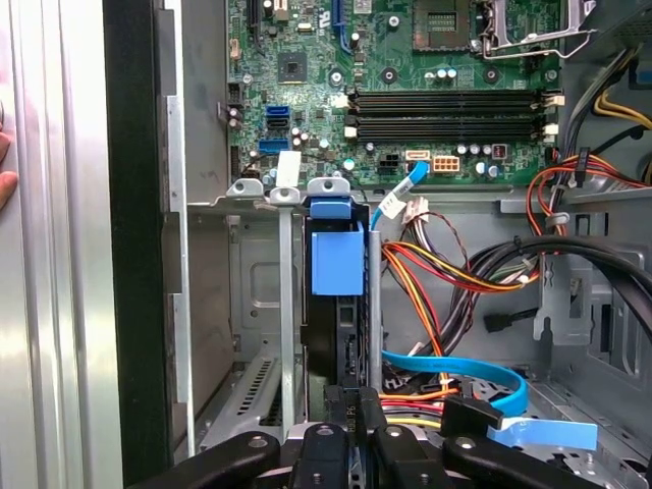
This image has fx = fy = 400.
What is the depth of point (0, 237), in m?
0.328
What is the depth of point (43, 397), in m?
0.338
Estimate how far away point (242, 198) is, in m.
0.167
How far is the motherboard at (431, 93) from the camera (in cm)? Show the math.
Physical span ~ 23.4 cm
Endpoints: (228, 93), (554, 93)
Apparent span = 554 - 228 = 326 px
Distance = focal length * physical span / apparent span = 400 * 23.4 / 326 = 28.7 cm
